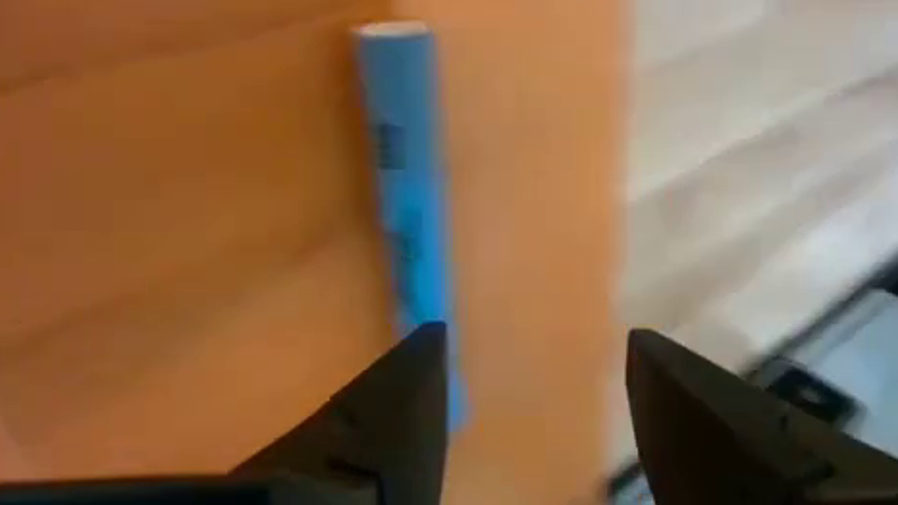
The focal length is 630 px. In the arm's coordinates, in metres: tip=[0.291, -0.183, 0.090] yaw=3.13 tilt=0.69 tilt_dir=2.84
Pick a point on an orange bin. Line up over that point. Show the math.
Orange bin: pixel (157, 182)
Spot straight below the gripper: (345, 202)
Error right in the image ≈ -0.041 m
Error up in the image ≈ 0.017 m
Image right, in the arm's axes = (cos(yaw), sin(yaw)) = (cos(3.13), sin(3.13)) = (-1.000, 0.012)
Image up, in the arm's axes = (-sin(yaw), cos(yaw)) = (-0.012, -1.000)
Move = error right × image right + error up × image up = -0.041 × (-1.000, 0.012) + 0.017 × (-0.012, -1.000) = (0.041, -0.017) m
New position = tip + move = (0.291, -0.183) + (0.041, -0.017) = (0.332, -0.200) m
Distance to move = √(0.041² + (-0.017)²) = 0.044 m
Lined up to begin with (within 0.02 m)? 0.044 ≥ 0.02, so no
